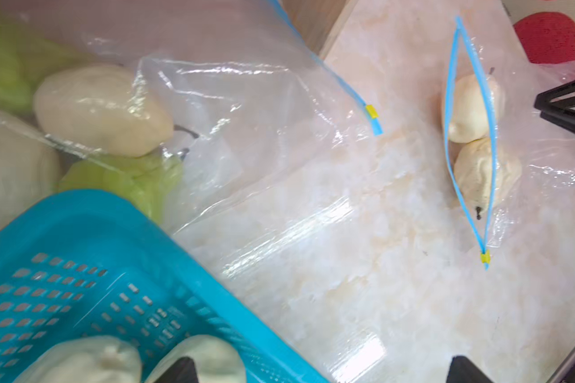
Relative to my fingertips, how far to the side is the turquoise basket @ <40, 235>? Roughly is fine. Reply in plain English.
15 centimeters left, roughly.

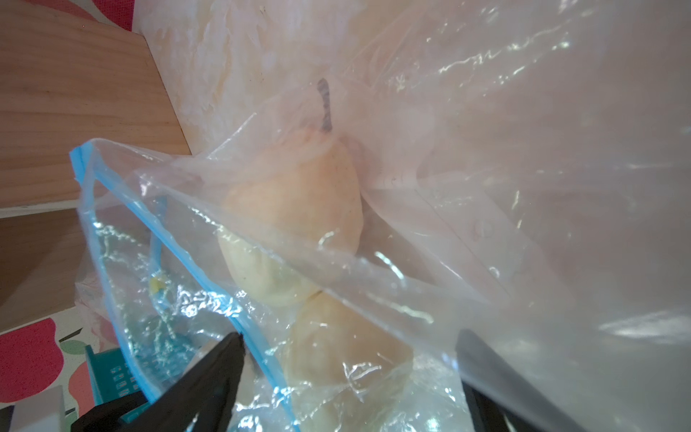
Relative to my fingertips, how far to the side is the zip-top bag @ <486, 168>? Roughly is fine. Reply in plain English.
6 centimeters right, roughly.

